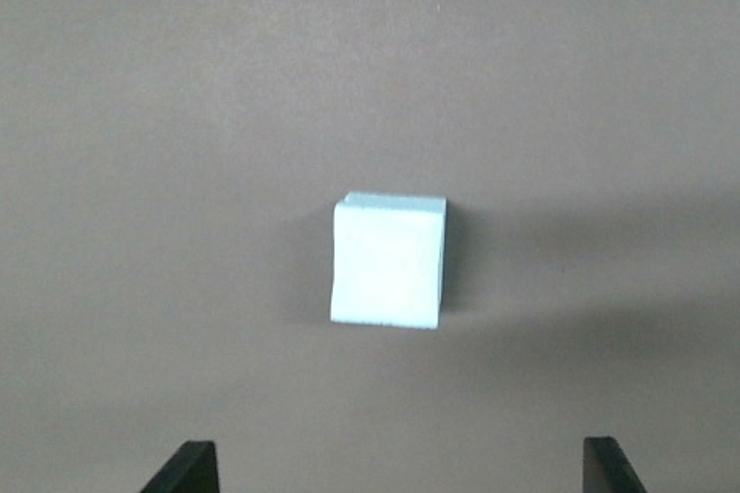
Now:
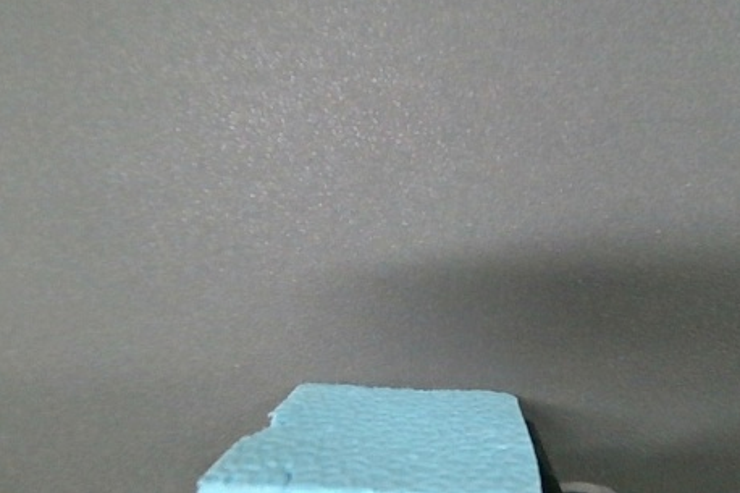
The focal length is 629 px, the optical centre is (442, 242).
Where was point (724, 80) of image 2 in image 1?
[545, 79]
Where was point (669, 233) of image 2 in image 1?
[520, 141]
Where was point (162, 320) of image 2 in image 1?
[308, 170]
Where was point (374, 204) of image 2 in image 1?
[401, 124]
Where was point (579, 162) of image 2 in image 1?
[485, 111]
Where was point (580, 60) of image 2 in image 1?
[488, 68]
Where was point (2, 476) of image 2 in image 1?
[235, 236]
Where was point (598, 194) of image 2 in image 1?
[493, 124]
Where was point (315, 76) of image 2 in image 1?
[377, 69]
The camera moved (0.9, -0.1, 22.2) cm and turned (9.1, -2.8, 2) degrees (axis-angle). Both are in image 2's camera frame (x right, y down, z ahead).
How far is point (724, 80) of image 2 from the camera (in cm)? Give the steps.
In image 1: (545, 79)
Lens distortion: small
Corrected for the turn = (545, 79) rotated by (-9.1, 2.8, -2) degrees = (570, 177)
Parallax in x = 570 − 724 = -154 px
Pixels from centre = 570 − 442 = 128 px
Depth = (focal length × move right − pixels from centre × move ahead) / parallax = (629 × 0.9 − 128 × 22.2) / (-154) = (566.1 − 2841.6) / (-154) = -2275.5 / (-154) = 14.8 cm
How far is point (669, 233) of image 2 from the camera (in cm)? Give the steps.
In image 1: (520, 141)
Lens distortion: small
Corrected for the turn = (520, 141) rotated by (-9.1, 2.8, -2) degrees = (548, 238)
Parallax in x = 548 − 669 = -121 px
Pixels from centre = 548 − 442 = 106 px
Depth = (focal length × move right − pixels from centre × move ahead) / parallax = (629 × 0.9 − 106 × 22.2) / (-121) = (566.1 − 2353.2) / (-121) = -1787.1 / (-121) = 14.8 cm
